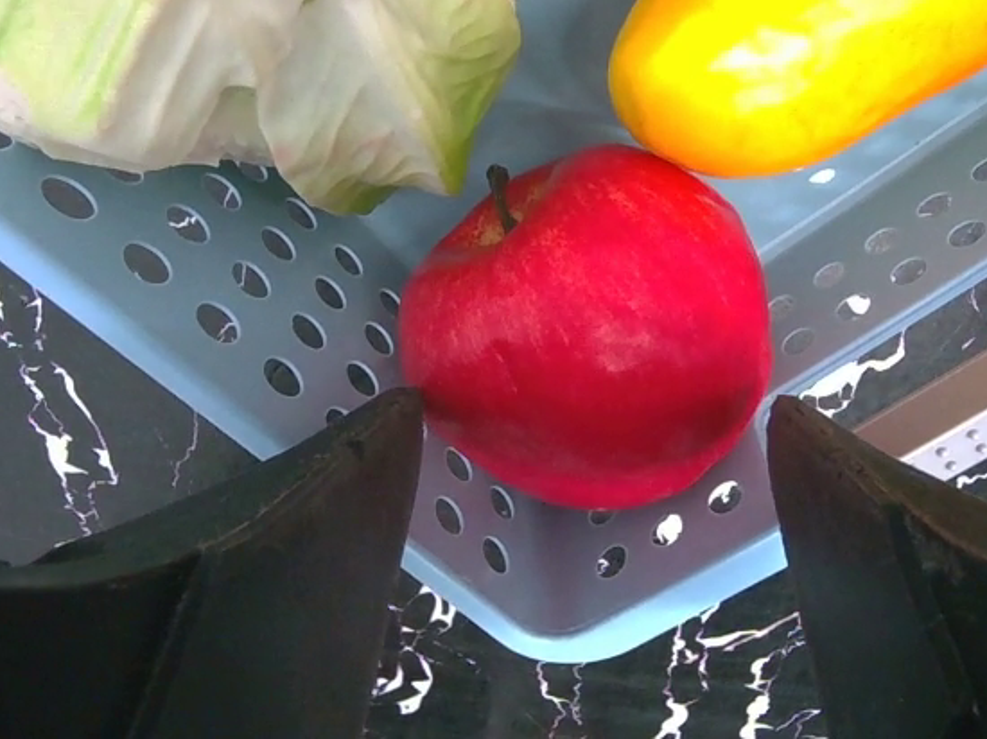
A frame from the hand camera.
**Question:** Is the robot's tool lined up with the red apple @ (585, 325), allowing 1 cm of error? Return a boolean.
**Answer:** false

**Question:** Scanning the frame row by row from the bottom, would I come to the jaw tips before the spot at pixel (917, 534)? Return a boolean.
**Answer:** false

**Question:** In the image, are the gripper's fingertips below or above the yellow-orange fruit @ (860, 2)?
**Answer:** below

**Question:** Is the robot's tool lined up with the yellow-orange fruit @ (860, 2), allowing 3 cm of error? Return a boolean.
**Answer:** false

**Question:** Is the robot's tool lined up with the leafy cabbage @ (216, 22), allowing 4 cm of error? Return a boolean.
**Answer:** false

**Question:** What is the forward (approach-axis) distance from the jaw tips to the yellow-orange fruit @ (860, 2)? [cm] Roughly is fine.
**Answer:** roughly 4 cm

